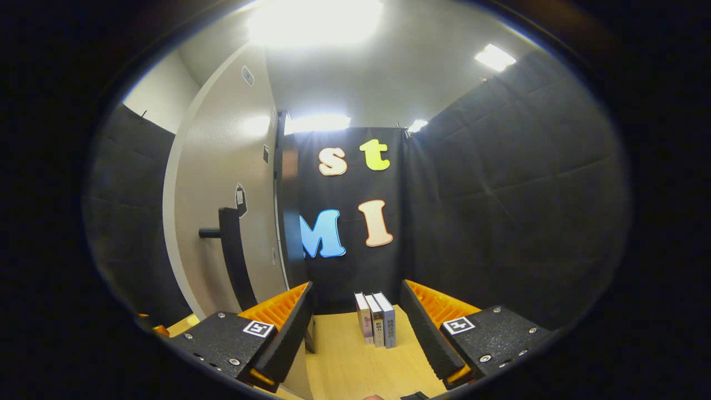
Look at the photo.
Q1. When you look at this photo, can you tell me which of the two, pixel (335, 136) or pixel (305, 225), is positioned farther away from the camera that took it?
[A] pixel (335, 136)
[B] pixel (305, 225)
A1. A

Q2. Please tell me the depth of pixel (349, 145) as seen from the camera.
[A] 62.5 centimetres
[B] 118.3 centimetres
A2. B

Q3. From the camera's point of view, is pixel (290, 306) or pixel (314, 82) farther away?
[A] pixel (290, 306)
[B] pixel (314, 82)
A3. B

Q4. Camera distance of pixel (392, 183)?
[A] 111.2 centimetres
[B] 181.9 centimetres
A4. A

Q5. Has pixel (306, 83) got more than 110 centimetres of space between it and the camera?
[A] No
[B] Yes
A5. B

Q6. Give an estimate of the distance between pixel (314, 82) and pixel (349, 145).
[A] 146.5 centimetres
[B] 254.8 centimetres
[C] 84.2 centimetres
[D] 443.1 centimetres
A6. A

